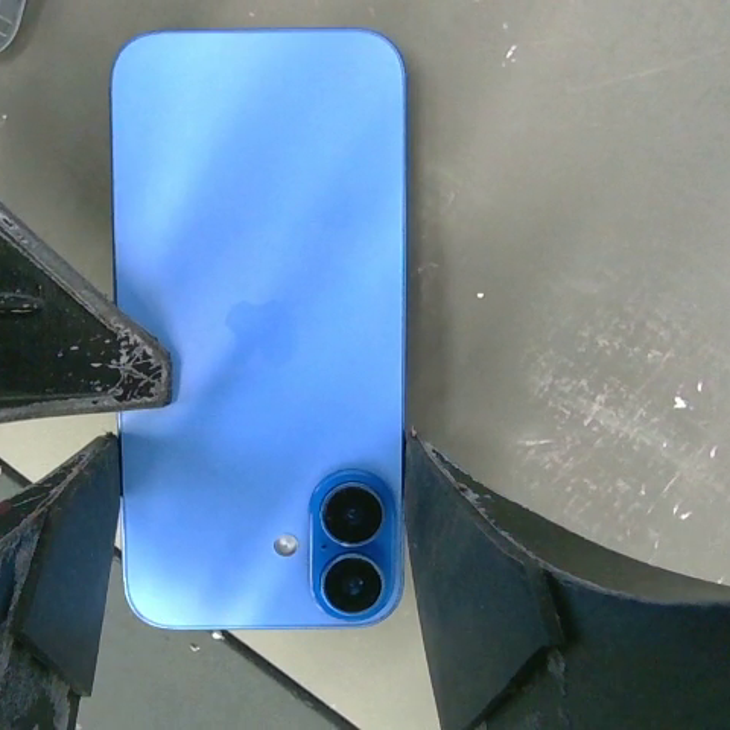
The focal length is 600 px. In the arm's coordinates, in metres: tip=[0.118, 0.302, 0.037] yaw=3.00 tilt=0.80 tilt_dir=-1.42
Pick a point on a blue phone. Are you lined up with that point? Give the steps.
Blue phone: pixel (260, 137)
Going straight down, the gripper lands at: (267, 451)
Error right in the picture ~ -0.002 m
Error up in the picture ~ 0.076 m
Picture right, in the arm's axes = (cos(yaw), sin(yaw)) = (cos(3.00), sin(3.00)) = (-0.990, 0.141)
Picture up, in the arm's axes = (-sin(yaw), cos(yaw)) = (-0.141, -0.990)
Move = error right * picture right + error up * picture up = -0.002 * (-0.990, 0.141) + 0.076 * (-0.141, -0.990) = (-0.009, -0.076) m
Target = tip + move = (0.118, 0.302) + (-0.009, -0.076) = (0.109, 0.226) m
Distance to move = sqrt((-0.009)**2 + (-0.076)**2) = 0.077 m
Lined up (within 0.02 m)? 0.077 >= 0.02, so no
